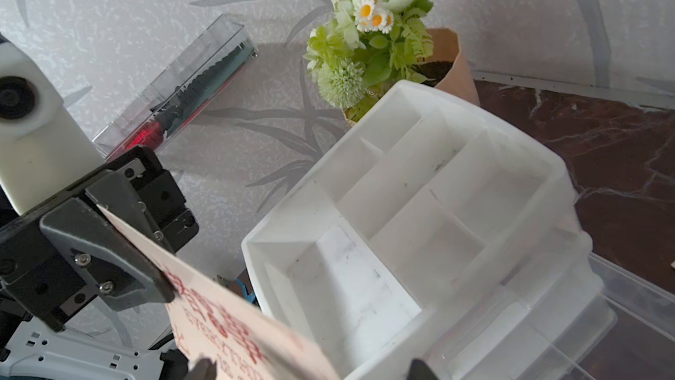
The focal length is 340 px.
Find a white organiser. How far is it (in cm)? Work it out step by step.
Position in the image: (432, 200)
Opposite edges: (329, 150), (479, 308)
Apparent span = √((479 − 329)² + (308 − 150)²) = 218 px
True span ≈ 18.5 cm
Depth = focal length × true span / apparent span = 340 × 18.5 / 218 = 28.9 cm
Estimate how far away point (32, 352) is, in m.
0.43
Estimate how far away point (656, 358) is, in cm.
30.6
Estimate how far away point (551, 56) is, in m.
0.56
